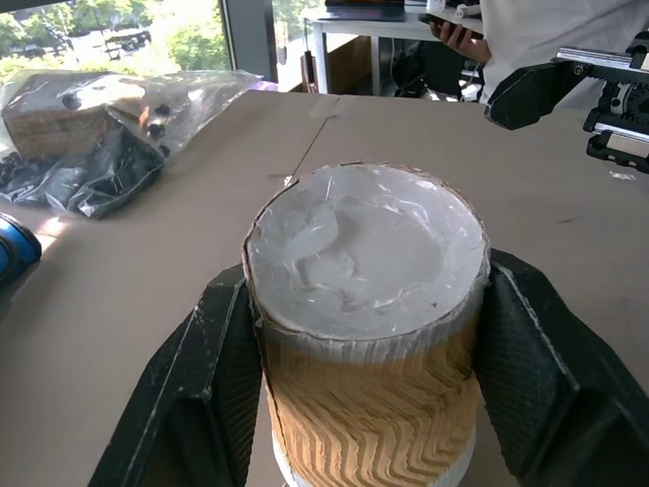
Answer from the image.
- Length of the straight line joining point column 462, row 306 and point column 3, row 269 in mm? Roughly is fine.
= 372
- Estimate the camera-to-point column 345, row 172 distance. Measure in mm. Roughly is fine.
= 101
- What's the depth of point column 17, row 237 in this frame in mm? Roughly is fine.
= 328
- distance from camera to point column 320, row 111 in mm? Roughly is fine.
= 575
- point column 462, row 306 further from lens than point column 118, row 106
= no
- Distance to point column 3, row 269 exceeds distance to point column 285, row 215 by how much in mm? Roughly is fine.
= 221
